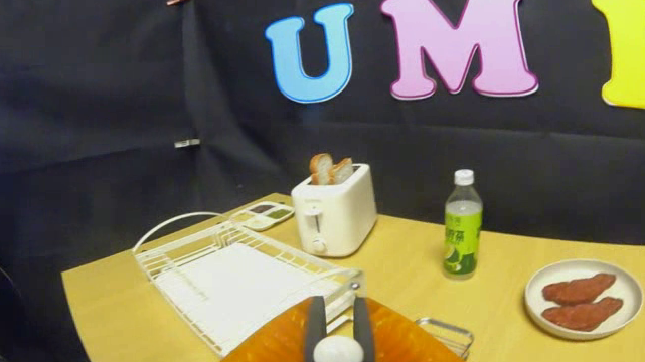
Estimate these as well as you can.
**Question:** Find which of the white spoon at (338, 355) and the spot at (550, 64) lies farther from the camera. Tell me briefly.
**Answer:** The farther one is the spot at (550, 64).

**Question:** Estimate depth: the spot at (598, 3). Tell me briefly.
**Answer:** Its depth is about 39.1 centimeters.

**Question:** So how far away from us is the spot at (528, 350) in this picture? Tell me briefly.
**Answer:** Its depth is about 29.5 centimeters.

**Question:** What's the distance from my viewpoint to the spot at (389, 290)? Tell me briefly.
**Answer:** Close to 51.5 centimeters.

**Question:** How far does the spot at (209, 319) lie from the point of view of this shot? Tell me briefly.
**Answer:** Depth: 45.6 centimeters.

**Question:** Could you estimate how far the spot at (245, 300) is from the camera? Tell me briefly.
**Answer:** It's about 50.4 centimeters away.

**Question:** What's the camera depth reading for the spot at (519, 319)? Tell me briefly.
**Answer:** 35.9 centimeters.

